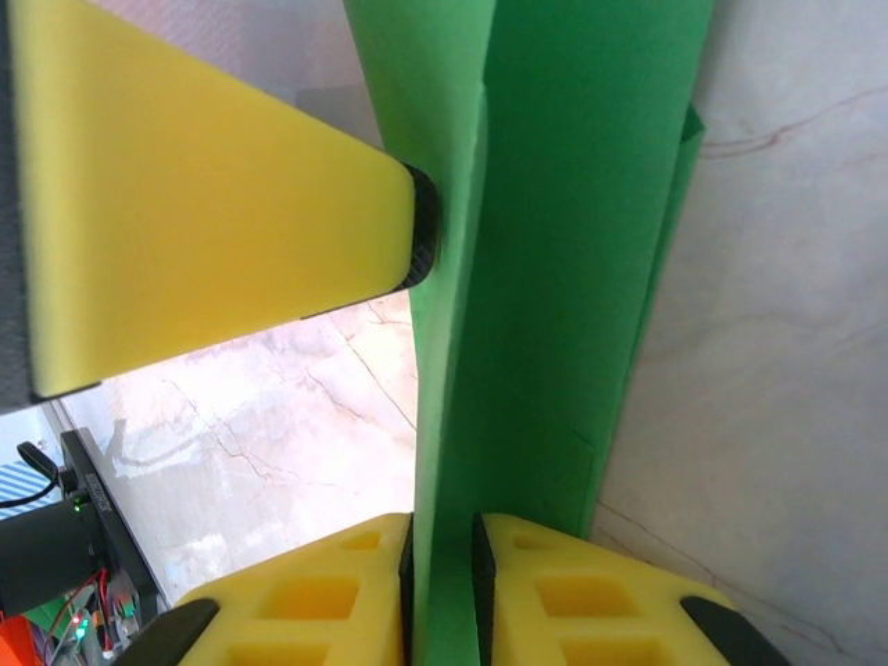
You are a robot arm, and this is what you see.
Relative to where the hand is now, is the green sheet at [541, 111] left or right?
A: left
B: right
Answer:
B: right
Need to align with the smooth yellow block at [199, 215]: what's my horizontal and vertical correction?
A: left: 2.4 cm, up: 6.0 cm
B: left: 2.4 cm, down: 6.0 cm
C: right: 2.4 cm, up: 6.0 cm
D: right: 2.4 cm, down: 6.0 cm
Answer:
A: left: 2.4 cm, up: 6.0 cm
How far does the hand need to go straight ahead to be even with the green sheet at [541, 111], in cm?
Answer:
0.8 cm
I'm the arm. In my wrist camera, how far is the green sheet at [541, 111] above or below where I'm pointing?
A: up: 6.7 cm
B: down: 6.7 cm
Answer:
A: up: 6.7 cm
